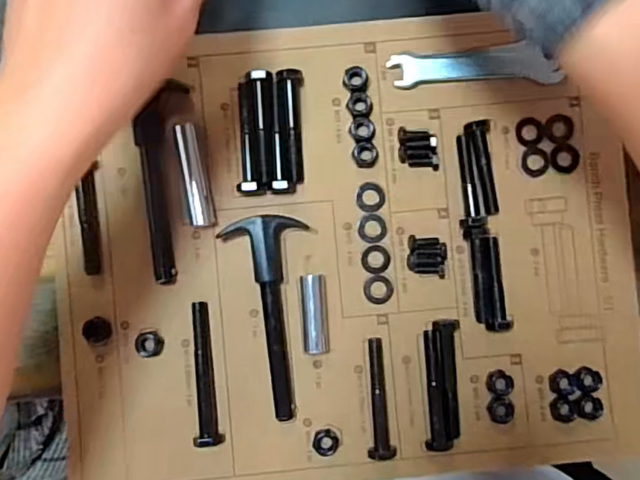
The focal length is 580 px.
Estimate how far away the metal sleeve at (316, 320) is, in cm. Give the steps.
Endpoints: (311, 274), (316, 357)
Real span ≈ 5.4 cm
Span in the image = √((316 - 311)² + (357 - 274)²) = 83 px
Depth = focal length × real span / span in the image = 580 × 5.4 / 83 = 37.7 cm
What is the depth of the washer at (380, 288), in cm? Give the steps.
Endpoints: (363, 289), (394, 289)
Real span ≈ 2.0 cm
Span in the image = 394 - 363 = 31 px
Depth = focal length × real span / span in the image = 580 × 2.0 / 31 = 37.4 cm
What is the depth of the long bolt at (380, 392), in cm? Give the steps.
Endpoints: (381, 339), (382, 461)
Real span ≈ 7.8 cm
Span in the image = √((382 - 381)² + (461 - 339)²) = 122 px
Depth = focal length × real span / span in the image = 580 × 7.8 / 122 = 37.1 cm
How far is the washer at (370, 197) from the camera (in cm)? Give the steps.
Endpoints: (370, 182), (370, 213)
Real span ≈ 2.1 cm
Span in the image = 213 - 182 = 31 px
Depth = focal length × real span / span in the image = 580 × 2.1 / 31 = 39.3 cm
